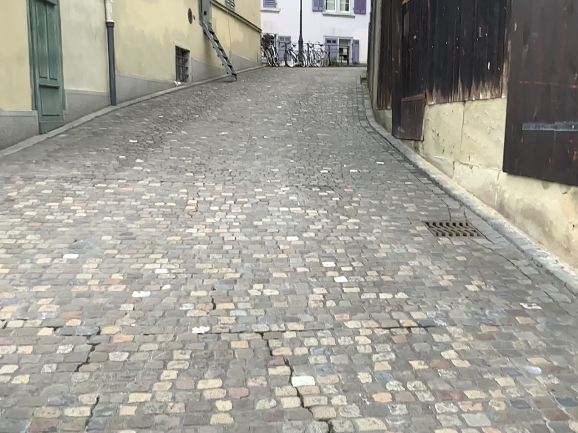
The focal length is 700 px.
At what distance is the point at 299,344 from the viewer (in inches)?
133

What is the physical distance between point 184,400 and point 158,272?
1673 millimetres

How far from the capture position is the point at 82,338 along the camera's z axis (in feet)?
11.1

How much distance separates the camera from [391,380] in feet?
9.87

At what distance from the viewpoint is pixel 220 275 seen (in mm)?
4358

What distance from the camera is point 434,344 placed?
339cm

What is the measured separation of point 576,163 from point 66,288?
321 cm

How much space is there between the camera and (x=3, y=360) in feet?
10.1

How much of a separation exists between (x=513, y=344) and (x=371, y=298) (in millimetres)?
894

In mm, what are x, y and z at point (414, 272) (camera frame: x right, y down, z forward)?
(809, 359, 4476)

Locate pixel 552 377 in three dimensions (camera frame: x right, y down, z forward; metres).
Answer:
(1.17, 0.71, 3.05)

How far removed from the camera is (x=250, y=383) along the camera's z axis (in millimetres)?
2970

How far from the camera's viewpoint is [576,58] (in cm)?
442

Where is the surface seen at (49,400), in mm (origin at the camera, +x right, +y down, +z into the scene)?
(-957, 735, 2775)

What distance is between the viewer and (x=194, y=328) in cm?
355
